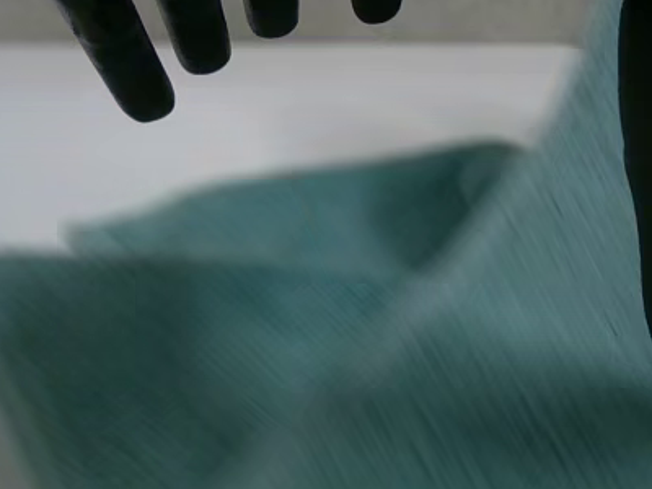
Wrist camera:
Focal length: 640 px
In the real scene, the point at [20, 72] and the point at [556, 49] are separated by 71.8 centimeters, point to point.
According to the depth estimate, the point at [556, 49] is 93.2 centimeters from the camera.
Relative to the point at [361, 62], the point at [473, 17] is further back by 13.1 centimeters.
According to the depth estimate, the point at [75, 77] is 56.4 centimeters from the camera.
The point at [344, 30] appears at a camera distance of 77.3 centimeters.
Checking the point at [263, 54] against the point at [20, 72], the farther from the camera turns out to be the point at [263, 54].
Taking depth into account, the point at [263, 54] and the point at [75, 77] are 20.2 centimeters apart.
